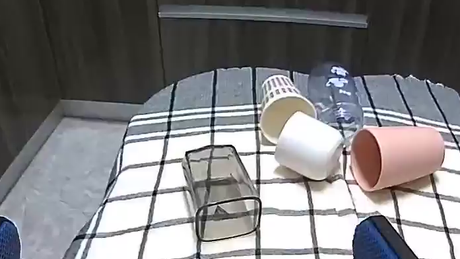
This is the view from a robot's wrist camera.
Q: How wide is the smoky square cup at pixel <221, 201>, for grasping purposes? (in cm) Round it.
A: 7 cm
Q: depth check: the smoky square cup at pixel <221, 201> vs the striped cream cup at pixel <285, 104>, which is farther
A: The striped cream cup
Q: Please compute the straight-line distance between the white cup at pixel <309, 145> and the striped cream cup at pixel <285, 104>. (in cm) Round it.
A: 8 cm
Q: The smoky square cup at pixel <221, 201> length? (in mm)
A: 102 mm
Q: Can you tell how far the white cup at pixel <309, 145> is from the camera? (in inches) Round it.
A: 17 in
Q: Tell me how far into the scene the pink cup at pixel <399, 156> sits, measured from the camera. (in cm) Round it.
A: 40 cm
